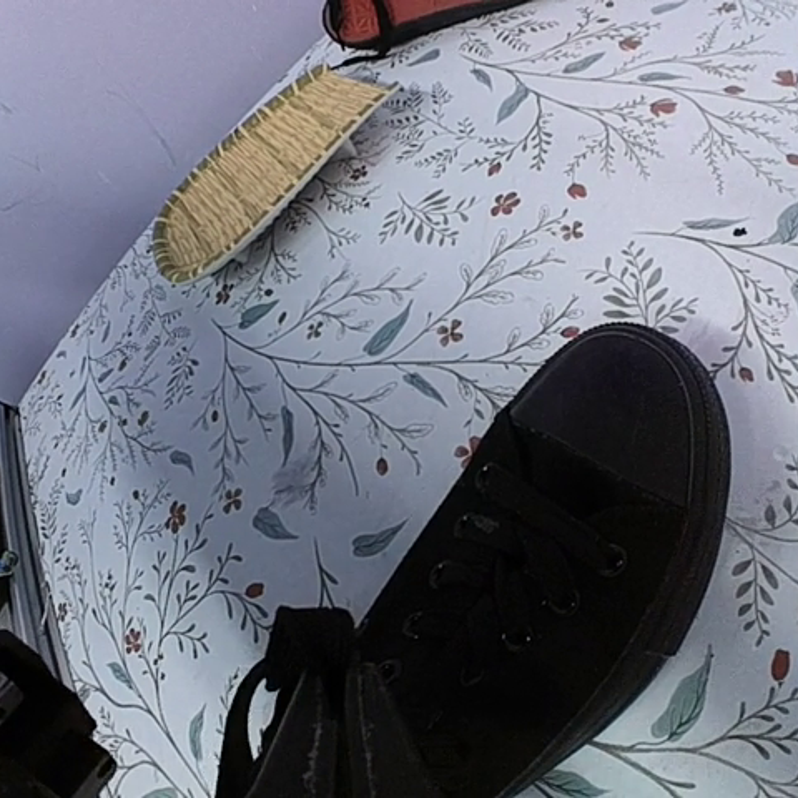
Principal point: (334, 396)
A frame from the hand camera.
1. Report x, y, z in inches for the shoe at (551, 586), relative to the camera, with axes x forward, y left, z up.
(5.5, -2.3, -2.0)
